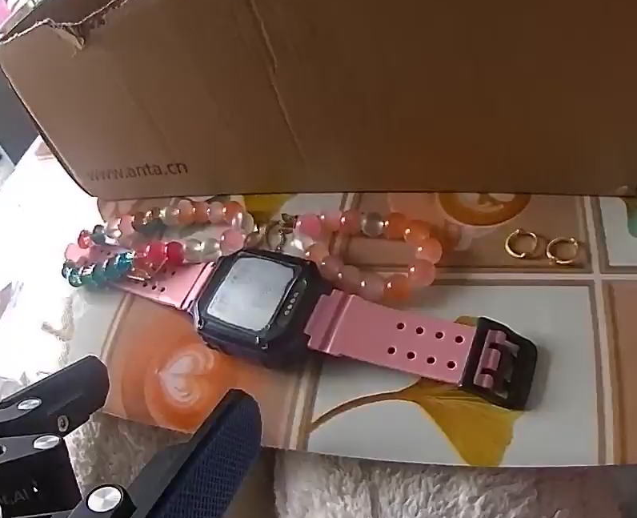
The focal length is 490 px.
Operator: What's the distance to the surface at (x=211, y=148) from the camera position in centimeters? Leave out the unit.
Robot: 22.0
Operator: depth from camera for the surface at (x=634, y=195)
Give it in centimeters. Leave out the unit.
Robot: 18.1
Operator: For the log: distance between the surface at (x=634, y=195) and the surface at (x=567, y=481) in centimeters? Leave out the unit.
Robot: 12.7
